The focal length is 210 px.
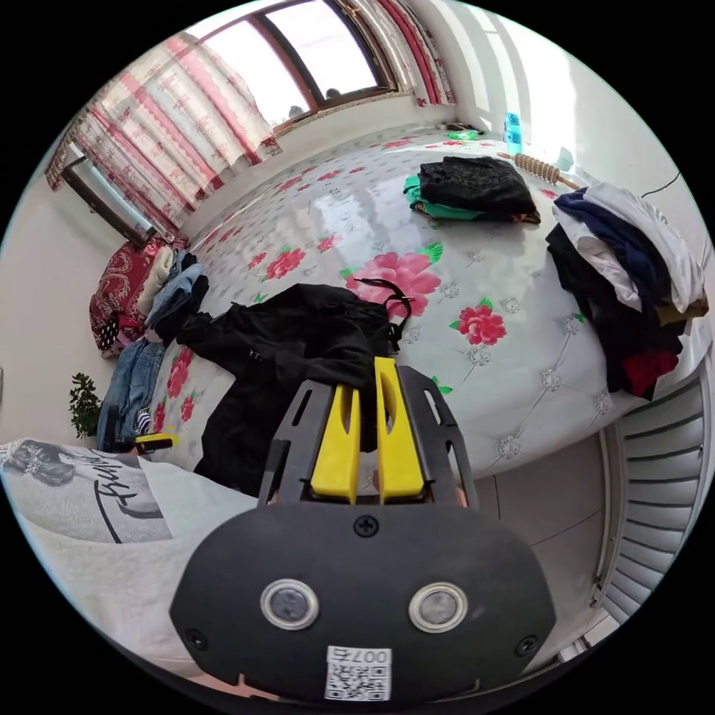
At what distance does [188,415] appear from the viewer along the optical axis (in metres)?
0.479

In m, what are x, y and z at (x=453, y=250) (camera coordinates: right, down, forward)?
(0.200, -0.248, 0.382)

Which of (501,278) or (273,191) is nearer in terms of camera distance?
(501,278)

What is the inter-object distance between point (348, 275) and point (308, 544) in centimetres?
49.0

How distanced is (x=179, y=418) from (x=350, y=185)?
1.081 m

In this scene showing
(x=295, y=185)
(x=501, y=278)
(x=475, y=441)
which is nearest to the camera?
(x=475, y=441)

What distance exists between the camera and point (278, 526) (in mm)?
44

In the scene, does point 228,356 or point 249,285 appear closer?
point 228,356

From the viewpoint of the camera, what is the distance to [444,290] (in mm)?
355

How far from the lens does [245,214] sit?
42.32 inches

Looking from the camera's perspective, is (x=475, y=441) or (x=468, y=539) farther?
(x=475, y=441)

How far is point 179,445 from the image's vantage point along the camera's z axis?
1.465 ft

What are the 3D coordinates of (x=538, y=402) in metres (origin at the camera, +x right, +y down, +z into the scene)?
(0.256, 0.050, 0.233)

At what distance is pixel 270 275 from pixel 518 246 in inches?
26.17

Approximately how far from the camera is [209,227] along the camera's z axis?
140.0 cm

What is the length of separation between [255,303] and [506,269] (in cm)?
62.5

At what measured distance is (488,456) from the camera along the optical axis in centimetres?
24.0

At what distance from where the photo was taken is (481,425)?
25.4 cm

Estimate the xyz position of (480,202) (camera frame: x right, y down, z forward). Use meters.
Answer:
(0.259, -0.354, 0.325)

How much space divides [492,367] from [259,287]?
2.070 feet

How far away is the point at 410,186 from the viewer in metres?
0.433

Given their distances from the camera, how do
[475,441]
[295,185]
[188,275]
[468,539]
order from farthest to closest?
[295,185] → [188,275] → [475,441] → [468,539]

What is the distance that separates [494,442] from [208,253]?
1.636 m
